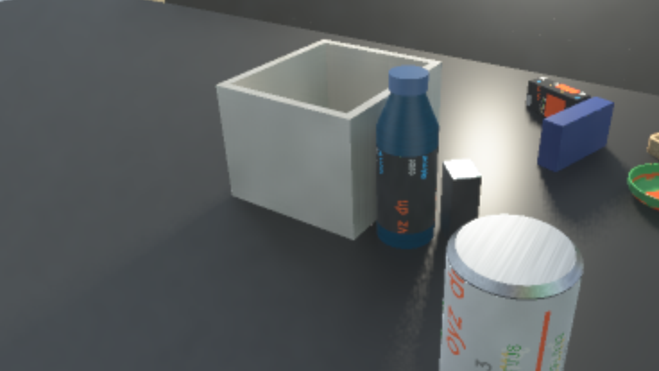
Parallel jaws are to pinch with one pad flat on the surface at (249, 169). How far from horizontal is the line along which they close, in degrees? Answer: ~0°
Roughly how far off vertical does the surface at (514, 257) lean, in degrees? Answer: ~90°
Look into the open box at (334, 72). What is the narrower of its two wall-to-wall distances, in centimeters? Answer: ~12.2cm
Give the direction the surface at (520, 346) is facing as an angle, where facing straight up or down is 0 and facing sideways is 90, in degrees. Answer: ~90°
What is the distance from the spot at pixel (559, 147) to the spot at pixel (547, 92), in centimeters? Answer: ~14.1cm
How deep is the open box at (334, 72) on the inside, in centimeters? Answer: ~10.3cm
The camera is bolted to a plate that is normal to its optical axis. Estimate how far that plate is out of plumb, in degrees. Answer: ~30°
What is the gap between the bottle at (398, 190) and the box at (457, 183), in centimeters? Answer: ~0.6cm
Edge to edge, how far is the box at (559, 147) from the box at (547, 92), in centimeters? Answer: ~2.8cm
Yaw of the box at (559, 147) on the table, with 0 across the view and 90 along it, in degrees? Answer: ~36°
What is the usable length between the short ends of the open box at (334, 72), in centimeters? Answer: ~13.8cm
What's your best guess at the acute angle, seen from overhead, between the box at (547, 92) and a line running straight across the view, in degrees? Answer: ~61°
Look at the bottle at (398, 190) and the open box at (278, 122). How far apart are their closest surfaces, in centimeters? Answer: ~0.7cm
